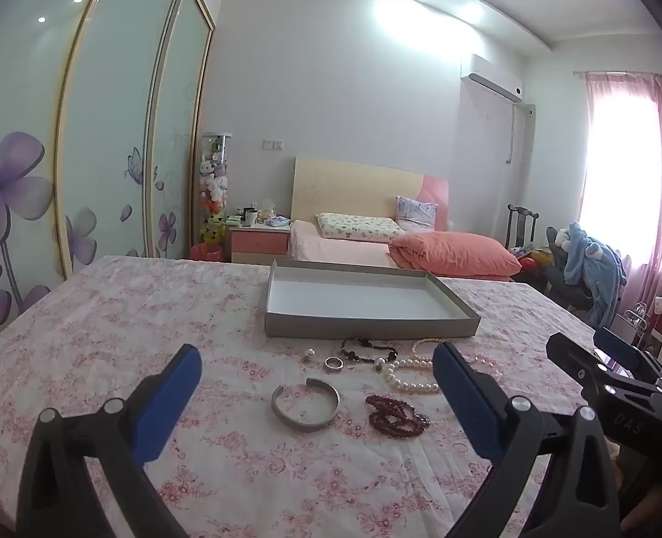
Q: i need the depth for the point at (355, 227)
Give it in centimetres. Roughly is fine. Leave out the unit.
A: 204
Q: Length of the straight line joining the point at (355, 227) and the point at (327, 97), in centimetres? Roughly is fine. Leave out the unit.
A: 118
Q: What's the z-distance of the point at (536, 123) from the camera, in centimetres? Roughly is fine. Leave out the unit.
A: 226
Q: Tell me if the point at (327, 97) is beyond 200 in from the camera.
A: No
